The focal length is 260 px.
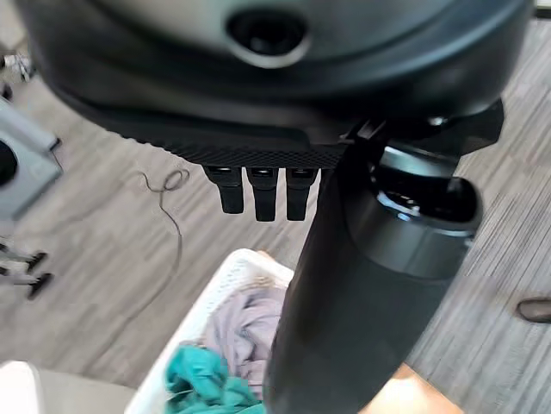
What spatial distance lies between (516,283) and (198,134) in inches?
36.58

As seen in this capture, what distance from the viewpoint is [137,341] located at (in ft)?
3.629

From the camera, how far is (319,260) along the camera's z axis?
0.081 m

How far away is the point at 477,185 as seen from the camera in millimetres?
844

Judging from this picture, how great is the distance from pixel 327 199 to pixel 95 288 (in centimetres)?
166.7

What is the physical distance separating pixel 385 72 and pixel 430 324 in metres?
0.854

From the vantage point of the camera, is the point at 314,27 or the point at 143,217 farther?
the point at 143,217

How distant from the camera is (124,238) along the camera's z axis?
1.432 meters

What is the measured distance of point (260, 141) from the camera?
2.60 inches

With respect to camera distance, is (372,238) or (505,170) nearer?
(372,238)

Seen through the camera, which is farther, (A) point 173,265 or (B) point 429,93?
(A) point 173,265

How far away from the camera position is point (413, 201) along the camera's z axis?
0.064m

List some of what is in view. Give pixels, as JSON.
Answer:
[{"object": "teal cloth", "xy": [200, 383]}, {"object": "grey cloth", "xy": [245, 328]}]

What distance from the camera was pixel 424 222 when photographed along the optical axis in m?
0.063

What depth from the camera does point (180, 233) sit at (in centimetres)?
128.2

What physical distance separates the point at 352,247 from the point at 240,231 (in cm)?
109.2

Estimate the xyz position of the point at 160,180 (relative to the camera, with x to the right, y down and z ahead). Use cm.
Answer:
(-74.7, -21.5, 153.0)

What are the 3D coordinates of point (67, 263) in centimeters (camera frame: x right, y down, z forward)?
(-130.7, 27.3, 154.3)
